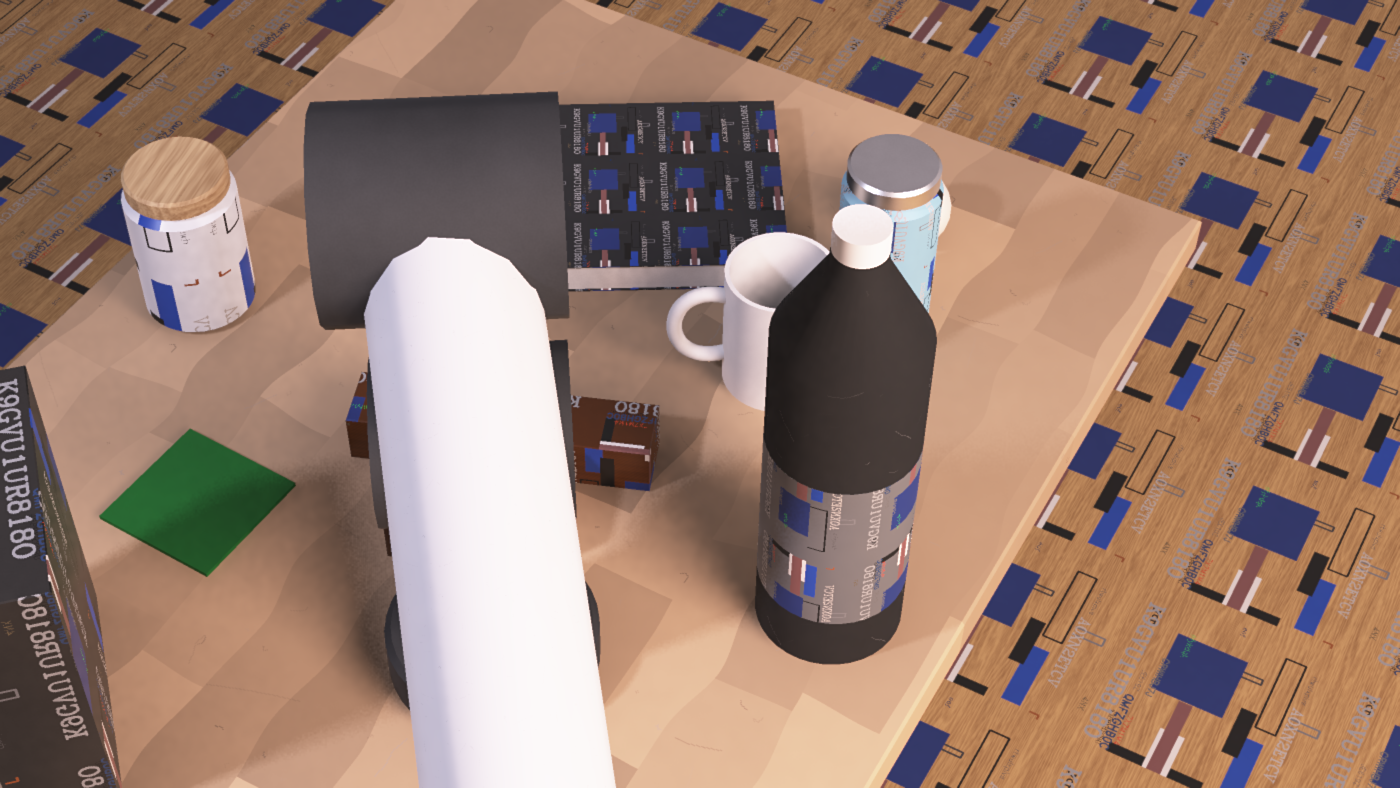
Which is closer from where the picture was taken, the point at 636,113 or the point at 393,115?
the point at 393,115

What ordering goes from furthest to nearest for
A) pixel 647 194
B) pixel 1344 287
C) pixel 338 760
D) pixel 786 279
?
1. pixel 1344 287
2. pixel 647 194
3. pixel 786 279
4. pixel 338 760

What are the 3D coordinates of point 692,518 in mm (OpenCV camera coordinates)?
(-5, 77, 1376)

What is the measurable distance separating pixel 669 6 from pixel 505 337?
7.425 feet

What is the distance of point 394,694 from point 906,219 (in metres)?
0.42

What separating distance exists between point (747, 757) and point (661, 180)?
1.519ft

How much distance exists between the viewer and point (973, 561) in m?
1.36

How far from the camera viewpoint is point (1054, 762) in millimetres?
2250

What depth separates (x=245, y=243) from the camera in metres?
1.46

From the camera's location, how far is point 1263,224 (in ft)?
9.16

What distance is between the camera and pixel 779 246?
1423 millimetres

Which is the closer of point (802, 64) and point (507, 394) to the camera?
point (507, 394)

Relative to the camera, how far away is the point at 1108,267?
1532 mm

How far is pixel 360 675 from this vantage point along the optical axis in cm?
129.4

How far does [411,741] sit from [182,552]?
0.20 m

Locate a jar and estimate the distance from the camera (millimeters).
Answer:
(187, 234), 1408 millimeters

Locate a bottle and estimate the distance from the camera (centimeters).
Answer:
[842,448], 116.1 centimeters

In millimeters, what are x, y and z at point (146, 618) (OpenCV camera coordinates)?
(-328, 133, 1320)

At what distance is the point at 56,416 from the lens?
142.7 centimetres
